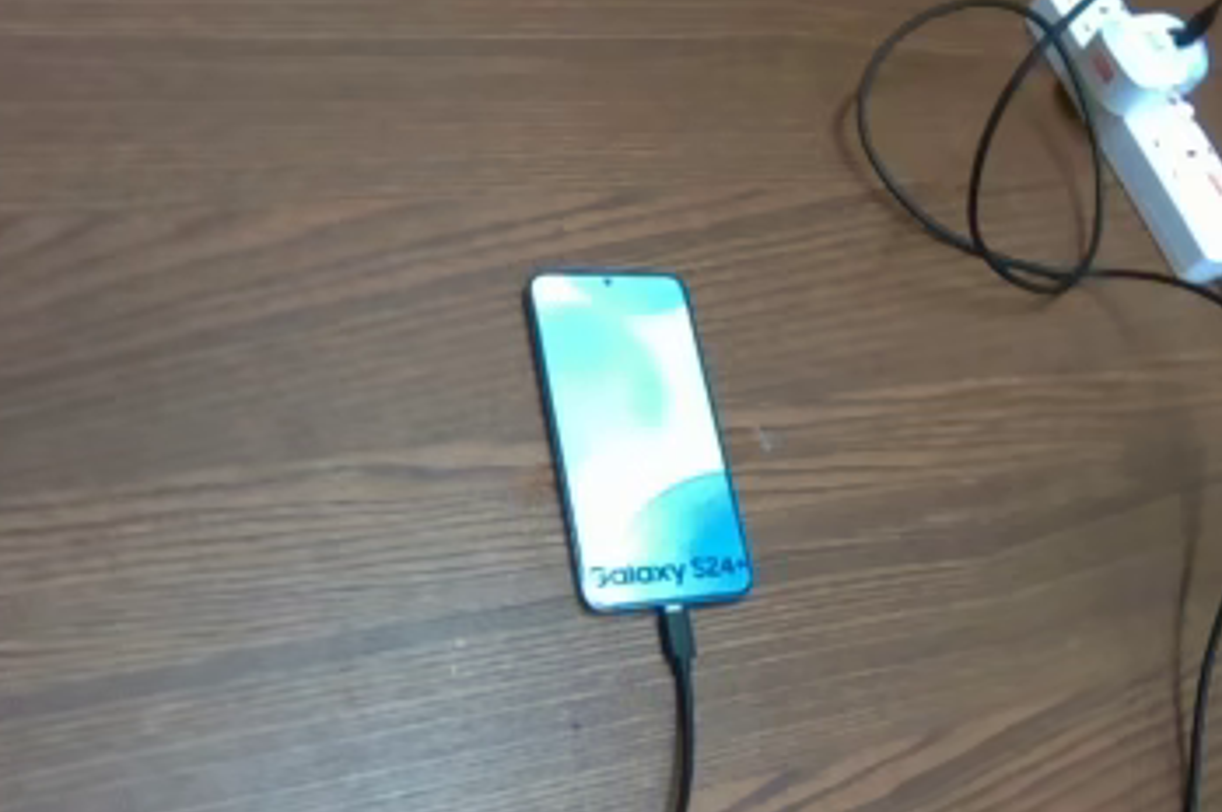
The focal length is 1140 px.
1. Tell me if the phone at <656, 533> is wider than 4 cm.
yes
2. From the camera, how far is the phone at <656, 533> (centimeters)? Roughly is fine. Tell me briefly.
48 cm.
